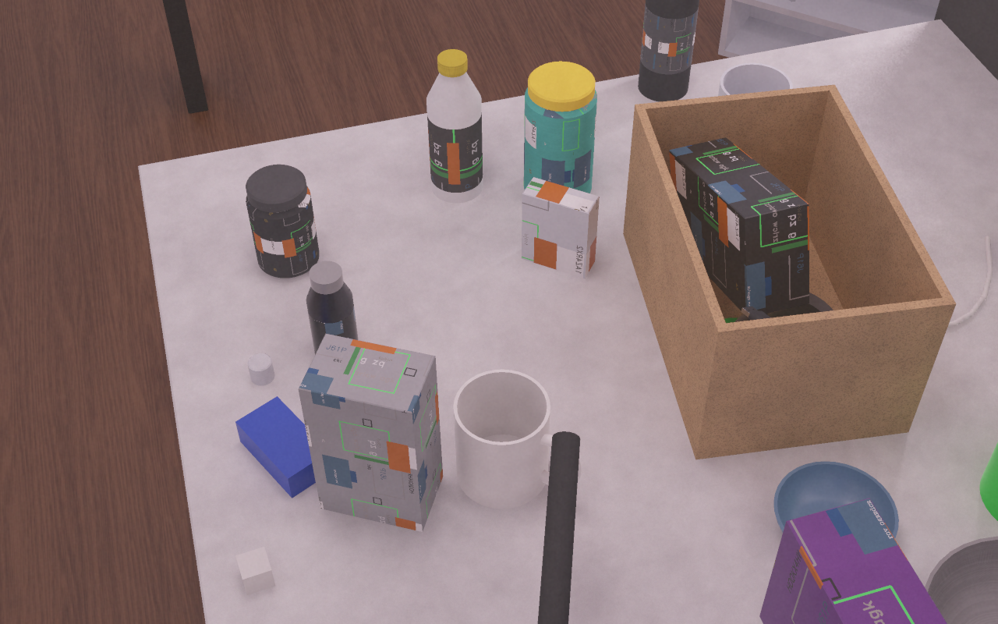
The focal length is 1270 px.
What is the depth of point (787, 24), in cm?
317.6
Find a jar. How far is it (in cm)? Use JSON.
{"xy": [282, 221], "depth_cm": 123.7}
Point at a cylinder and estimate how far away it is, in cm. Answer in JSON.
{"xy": [260, 369], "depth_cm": 118.6}
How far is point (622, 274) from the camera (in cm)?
130.2
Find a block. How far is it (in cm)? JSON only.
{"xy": [278, 444], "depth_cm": 111.8}
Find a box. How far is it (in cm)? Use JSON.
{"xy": [744, 225], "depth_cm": 107.8}
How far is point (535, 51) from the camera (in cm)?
314.1
